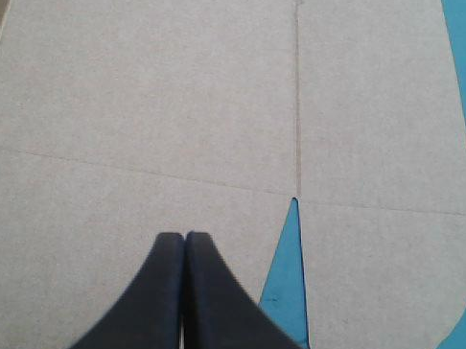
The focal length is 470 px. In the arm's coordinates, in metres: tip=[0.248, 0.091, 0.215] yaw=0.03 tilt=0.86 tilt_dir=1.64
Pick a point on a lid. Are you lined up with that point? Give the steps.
Lid: at (161, 78)
Where the gripper would land if lowered straight down: (189, 330)
Gap right in the picture: about -0.019 m
Gap up in the picture: about 0.155 m
Picture right, in the arm's axes = (cos(yaw), sin(yaw)) = (cos(0.03), sin(0.03)) = (1.000, 0.030)
Picture up, in the arm's axes = (-sin(yaw), cos(yaw)) = (-0.030, 1.000)
Move = gap right * picture right + gap up * picture up = -0.019 * (1.000, 0.030) + 0.155 * (-0.030, 1.000) = (-0.024, 0.154) m
Target = tip + move = (0.248, 0.091) + (-0.024, 0.154) = (0.224, 0.245) m
Distance to move = sqrt((-0.024)^2 + 0.154^2) = 0.156 m
Lined up (within 0.02 m)? 0.156 >= 0.02, so no
